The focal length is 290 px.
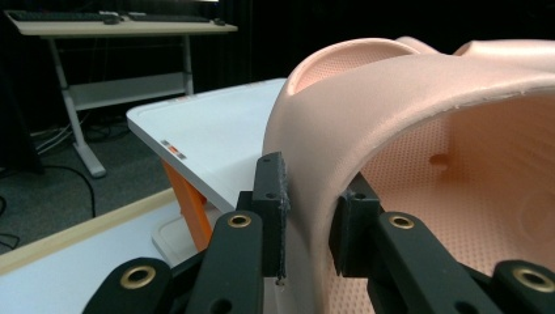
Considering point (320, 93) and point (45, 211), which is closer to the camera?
point (320, 93)

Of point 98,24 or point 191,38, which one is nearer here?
point 98,24

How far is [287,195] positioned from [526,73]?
0.071 metres

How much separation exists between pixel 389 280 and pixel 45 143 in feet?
7.059

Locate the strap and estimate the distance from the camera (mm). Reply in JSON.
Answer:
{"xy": [339, 118], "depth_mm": 84}

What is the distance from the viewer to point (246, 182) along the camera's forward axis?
194 mm

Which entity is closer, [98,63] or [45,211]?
[45,211]

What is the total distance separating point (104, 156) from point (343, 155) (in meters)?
1.937

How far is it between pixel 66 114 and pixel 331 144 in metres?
2.248

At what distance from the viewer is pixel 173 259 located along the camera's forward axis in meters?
0.325

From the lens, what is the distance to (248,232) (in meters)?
0.065

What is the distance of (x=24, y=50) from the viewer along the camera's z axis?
1540 millimetres

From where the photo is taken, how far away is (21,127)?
3.886 feet

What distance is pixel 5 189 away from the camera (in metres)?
1.393

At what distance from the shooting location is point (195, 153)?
220 mm

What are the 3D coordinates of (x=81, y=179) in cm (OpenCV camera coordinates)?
(-104.3, 12.1, 150.4)

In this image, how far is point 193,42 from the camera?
2126 millimetres

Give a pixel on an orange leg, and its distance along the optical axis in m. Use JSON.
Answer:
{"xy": [186, 196], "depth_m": 0.225}

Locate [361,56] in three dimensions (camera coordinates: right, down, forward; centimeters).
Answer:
(5.3, -6.3, 17.8)
